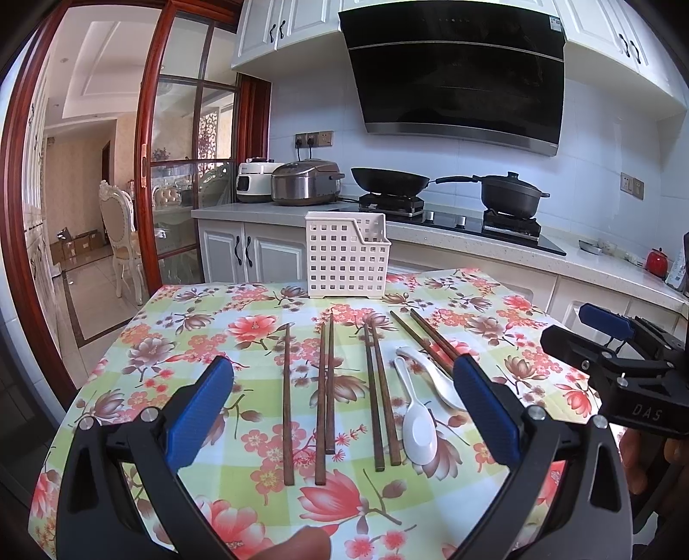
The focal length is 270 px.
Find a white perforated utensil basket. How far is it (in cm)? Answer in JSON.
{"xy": [348, 246], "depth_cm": 44.2}
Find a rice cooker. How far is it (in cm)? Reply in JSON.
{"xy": [254, 173], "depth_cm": 123.8}
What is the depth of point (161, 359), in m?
0.284
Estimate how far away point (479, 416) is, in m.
0.081
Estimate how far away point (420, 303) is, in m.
0.474
